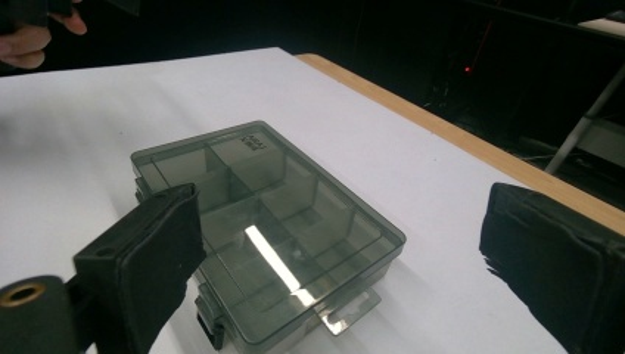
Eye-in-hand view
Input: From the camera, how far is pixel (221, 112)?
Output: 0.433 m
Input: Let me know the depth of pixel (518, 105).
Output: 1.611 m
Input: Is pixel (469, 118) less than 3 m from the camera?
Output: yes
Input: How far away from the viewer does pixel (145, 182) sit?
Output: 0.257 m
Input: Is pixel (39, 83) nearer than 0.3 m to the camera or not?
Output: no
